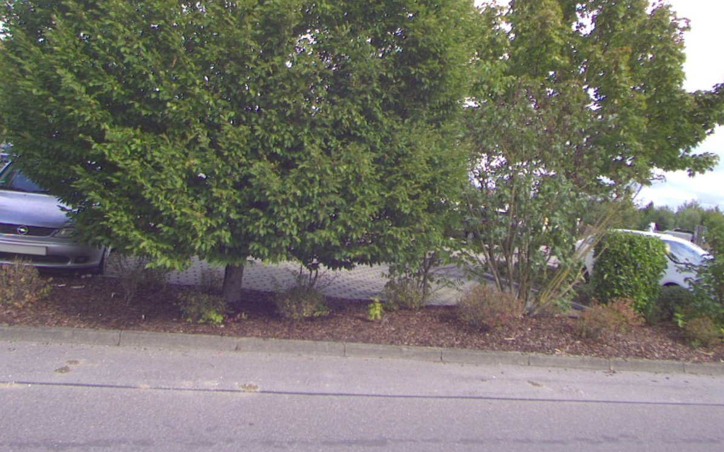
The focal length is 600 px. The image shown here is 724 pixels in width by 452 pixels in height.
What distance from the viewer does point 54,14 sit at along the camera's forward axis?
4722 mm

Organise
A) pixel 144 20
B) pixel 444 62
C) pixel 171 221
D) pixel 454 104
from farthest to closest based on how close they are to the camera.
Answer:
1. pixel 454 104
2. pixel 444 62
3. pixel 171 221
4. pixel 144 20

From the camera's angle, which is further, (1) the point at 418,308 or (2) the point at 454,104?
(1) the point at 418,308

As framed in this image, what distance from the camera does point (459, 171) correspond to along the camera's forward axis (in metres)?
5.80

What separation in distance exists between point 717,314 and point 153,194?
699cm

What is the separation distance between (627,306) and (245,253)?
513 cm

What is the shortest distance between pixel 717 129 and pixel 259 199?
1074cm

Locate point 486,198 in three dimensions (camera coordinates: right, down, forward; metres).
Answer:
(1.32, -0.28, 6.42)

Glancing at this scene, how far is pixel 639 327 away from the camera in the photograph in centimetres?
789

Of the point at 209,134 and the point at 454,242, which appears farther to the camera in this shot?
the point at 454,242

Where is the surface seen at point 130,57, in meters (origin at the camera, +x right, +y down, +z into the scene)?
(-1.79, -1.25, 4.48)

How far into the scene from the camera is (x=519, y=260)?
25.8 ft

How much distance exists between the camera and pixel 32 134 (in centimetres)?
506

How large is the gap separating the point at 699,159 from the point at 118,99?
11.6 meters

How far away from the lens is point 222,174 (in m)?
4.75

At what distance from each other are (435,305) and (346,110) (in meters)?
3.75

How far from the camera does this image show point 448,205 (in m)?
5.95

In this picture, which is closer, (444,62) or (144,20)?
(144,20)

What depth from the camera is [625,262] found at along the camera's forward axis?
8.22 metres

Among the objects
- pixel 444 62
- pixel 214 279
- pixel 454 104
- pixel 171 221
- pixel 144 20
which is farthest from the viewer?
pixel 214 279

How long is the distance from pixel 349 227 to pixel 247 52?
175 centimetres

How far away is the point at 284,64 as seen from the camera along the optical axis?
4750 mm

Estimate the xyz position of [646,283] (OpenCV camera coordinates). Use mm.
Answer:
(3892, 755, 8365)
